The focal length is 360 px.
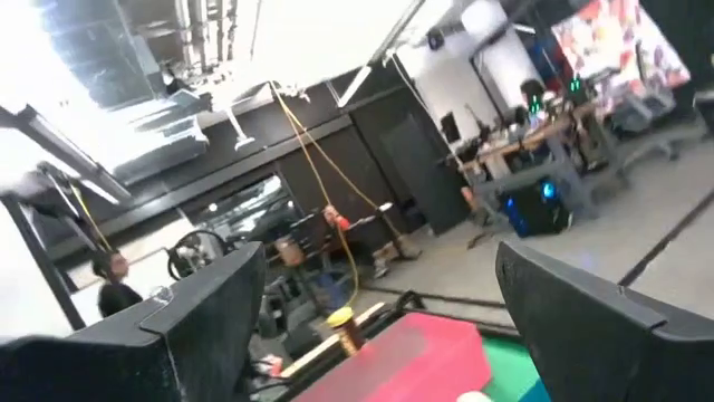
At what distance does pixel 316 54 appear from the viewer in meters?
4.42

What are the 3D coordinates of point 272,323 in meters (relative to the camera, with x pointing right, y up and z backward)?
(-0.137, -0.207, -0.608)

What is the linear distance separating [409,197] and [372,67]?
197.6 centimetres

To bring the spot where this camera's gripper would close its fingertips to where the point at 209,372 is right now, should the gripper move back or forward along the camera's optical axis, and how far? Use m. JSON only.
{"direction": "back", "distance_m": 0.036}

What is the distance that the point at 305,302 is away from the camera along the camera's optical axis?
4.47m

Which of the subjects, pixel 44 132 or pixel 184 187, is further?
pixel 184 187

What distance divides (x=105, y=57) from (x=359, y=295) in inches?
140.70

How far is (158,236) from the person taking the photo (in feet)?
15.19

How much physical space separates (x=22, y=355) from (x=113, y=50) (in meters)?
3.29

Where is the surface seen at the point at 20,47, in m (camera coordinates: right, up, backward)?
(-2.066, 0.939, -2.233)

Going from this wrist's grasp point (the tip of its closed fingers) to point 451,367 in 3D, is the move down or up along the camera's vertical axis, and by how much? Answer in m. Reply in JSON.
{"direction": "down", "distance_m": 0.185}

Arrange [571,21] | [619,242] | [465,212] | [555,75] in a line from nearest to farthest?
[619,242], [571,21], [555,75], [465,212]

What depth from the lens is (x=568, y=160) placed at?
3162 millimetres

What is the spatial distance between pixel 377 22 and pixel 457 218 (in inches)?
110.52

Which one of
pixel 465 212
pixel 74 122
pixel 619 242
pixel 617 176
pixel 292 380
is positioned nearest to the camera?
pixel 292 380

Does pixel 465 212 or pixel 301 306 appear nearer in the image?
pixel 301 306

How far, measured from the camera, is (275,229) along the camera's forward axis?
15.987ft

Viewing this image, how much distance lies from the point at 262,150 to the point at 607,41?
13.818ft

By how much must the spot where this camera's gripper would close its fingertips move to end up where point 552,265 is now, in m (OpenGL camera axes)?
(0.037, 0.003, 0.023)

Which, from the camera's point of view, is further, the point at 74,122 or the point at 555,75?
the point at 555,75

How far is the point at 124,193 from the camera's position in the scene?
13.466ft

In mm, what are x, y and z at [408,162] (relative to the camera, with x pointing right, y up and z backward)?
(768, 526, -5186)

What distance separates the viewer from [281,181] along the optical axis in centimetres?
494.5

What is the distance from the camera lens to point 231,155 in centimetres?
489.3

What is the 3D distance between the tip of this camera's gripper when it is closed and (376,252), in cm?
501.7

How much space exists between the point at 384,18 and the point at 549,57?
214.2cm

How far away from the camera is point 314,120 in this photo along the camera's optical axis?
5134 millimetres
